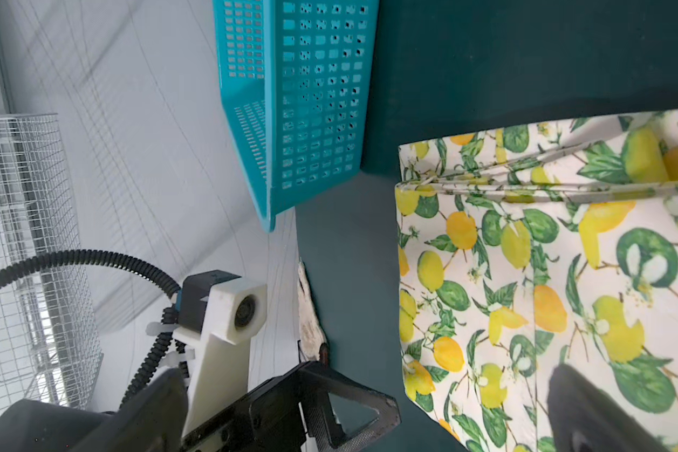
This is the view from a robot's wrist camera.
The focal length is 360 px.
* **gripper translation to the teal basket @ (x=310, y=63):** 3.8 cm left, then 3.7 cm up, then 23.4 cm forward
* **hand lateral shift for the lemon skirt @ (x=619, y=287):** 10.0 cm right
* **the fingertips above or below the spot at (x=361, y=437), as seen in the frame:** above
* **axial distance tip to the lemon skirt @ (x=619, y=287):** 4.5 cm
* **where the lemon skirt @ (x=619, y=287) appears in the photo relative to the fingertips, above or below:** above
